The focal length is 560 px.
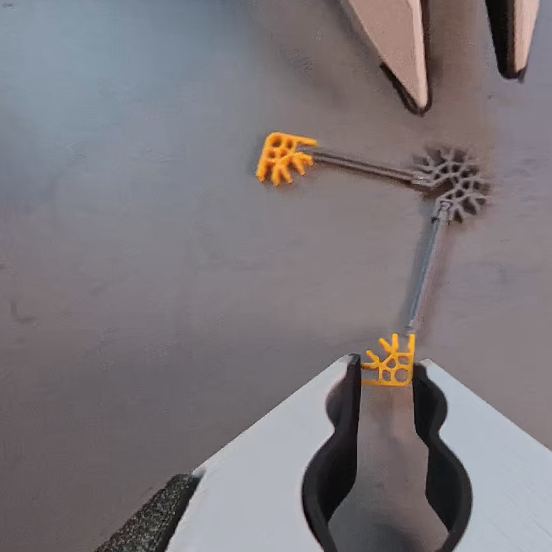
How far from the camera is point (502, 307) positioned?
0.156 meters

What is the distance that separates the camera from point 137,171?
0.197 m

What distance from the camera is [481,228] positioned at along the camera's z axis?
16.6 centimetres

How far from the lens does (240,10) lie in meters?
0.207

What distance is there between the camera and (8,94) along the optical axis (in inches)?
8.48

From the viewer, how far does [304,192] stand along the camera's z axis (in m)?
0.182

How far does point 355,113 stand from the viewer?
0.187m

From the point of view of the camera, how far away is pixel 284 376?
0.164 meters
